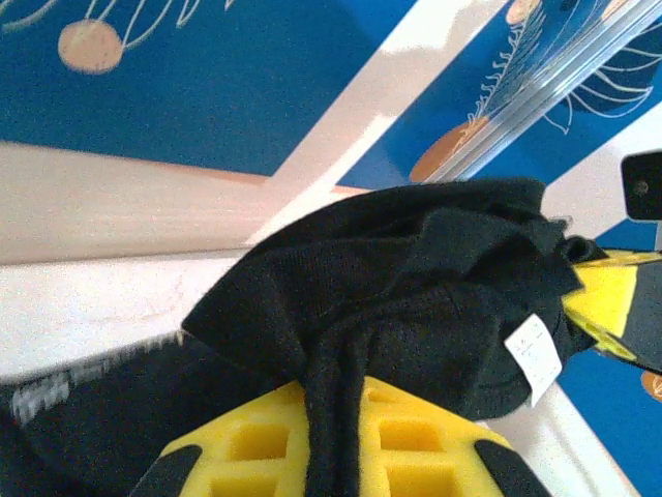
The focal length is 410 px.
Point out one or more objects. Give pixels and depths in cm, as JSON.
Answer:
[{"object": "shirt", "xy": [414, 290], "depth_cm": 11.1}, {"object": "small white label", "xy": [533, 352], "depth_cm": 14.8}]

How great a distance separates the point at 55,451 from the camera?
27.3 cm

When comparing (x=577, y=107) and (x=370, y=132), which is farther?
(x=577, y=107)

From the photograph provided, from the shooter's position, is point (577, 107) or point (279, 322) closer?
point (279, 322)

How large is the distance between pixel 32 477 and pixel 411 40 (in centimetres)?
46.6

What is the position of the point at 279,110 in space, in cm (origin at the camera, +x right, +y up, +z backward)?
(-4.9, 13.0, -38.5)

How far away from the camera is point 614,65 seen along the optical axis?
2.008ft

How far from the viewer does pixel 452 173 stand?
74.3 centimetres

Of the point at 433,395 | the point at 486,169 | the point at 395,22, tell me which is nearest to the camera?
the point at 433,395

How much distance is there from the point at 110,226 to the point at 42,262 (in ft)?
0.216

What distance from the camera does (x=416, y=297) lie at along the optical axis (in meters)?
0.106

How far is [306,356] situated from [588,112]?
0.726 m

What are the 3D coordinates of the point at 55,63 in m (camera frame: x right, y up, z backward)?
(-0.168, 0.112, -0.245)

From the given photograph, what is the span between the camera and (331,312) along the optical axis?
96 mm

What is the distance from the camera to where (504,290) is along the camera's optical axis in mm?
137

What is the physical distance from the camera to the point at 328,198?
0.597 metres

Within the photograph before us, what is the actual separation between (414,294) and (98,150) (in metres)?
0.303

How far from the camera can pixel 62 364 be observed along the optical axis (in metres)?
0.328
